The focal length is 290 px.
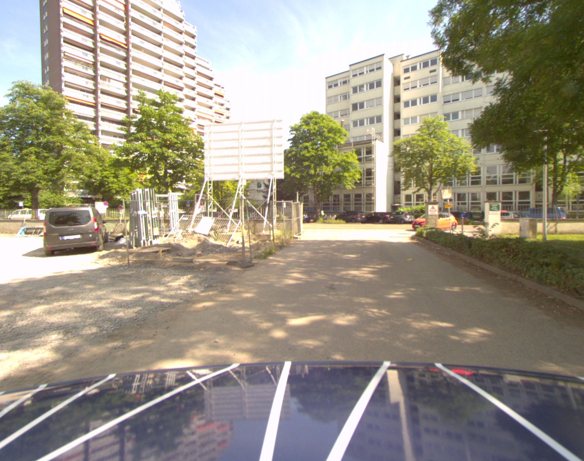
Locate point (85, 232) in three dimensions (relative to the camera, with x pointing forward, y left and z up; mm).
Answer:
(10732, 7650, -54)

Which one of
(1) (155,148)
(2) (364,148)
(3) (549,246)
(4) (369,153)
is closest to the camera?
(3) (549,246)

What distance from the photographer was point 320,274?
784 centimetres

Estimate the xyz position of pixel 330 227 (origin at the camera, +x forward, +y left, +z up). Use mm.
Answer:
(27998, -3664, 351)

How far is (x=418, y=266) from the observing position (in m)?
8.50

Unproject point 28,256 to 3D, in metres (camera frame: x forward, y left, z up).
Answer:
(11.79, 10.71, -1.01)

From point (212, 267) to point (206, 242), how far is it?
165 inches

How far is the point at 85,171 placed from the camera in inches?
998

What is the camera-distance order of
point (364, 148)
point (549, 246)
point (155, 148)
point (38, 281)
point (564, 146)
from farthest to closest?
point (364, 148) → point (155, 148) → point (549, 246) → point (564, 146) → point (38, 281)

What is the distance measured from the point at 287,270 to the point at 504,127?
663 cm

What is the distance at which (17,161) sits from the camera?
23523mm

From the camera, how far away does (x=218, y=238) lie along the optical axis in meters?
14.7

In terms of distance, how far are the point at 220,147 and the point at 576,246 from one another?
1739cm

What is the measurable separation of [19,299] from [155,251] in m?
4.70

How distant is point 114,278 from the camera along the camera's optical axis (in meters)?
7.75

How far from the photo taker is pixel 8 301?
589cm

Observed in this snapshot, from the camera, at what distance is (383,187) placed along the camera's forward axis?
147ft

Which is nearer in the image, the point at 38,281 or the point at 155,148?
the point at 38,281

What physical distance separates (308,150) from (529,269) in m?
30.1

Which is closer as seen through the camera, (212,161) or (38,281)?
(38,281)

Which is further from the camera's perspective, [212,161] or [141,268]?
[212,161]

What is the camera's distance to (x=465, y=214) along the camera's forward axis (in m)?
38.8

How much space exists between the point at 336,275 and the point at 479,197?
43.8 m
